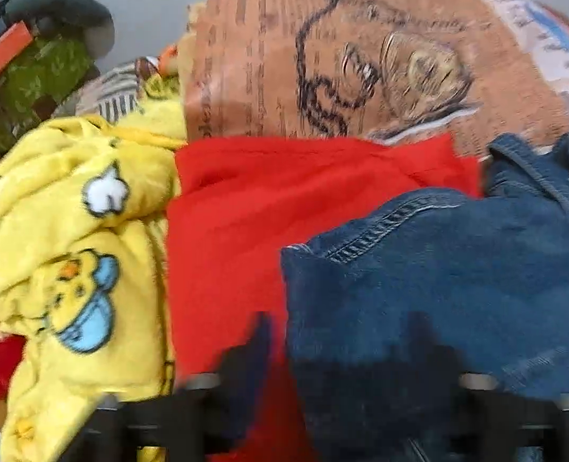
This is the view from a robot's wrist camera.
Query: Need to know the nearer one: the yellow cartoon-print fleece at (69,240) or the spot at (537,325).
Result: spot at (537,325)
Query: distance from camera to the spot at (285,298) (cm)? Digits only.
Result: 18
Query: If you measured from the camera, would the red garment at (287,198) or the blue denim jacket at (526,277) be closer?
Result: blue denim jacket
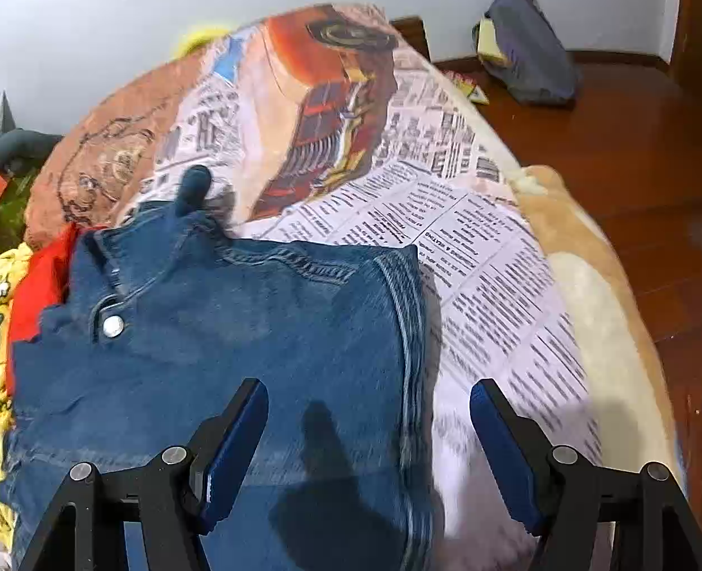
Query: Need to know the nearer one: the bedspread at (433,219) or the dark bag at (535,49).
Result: bedspread
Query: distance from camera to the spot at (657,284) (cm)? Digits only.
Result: 60
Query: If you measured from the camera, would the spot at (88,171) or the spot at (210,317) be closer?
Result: spot at (210,317)
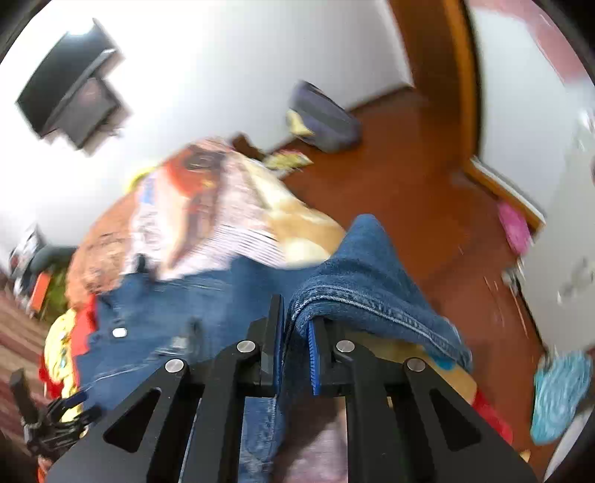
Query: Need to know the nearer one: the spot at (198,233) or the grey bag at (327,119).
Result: spot at (198,233)
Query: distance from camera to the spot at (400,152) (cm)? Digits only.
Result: 105
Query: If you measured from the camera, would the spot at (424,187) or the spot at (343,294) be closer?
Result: spot at (343,294)
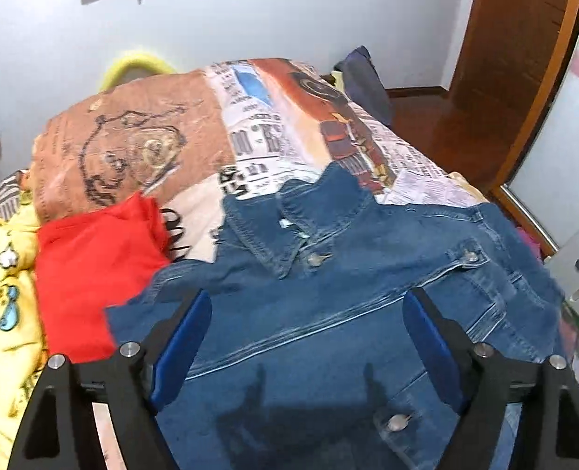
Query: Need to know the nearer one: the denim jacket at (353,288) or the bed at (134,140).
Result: denim jacket
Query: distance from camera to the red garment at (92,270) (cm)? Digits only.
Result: 31
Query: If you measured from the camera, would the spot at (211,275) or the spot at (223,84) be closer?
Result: spot at (211,275)
